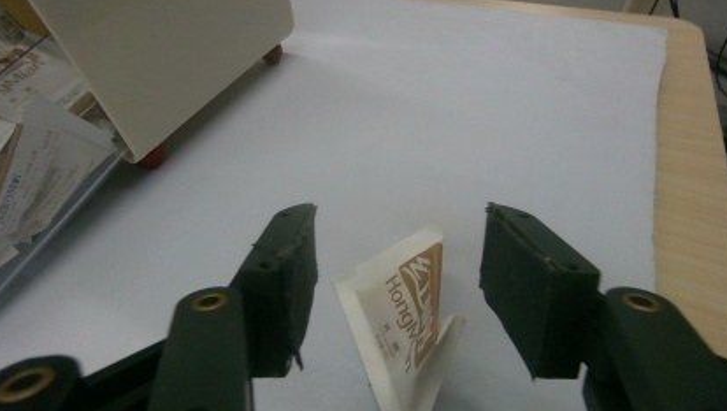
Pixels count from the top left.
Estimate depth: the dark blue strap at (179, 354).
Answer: I can't find the dark blue strap in this picture.
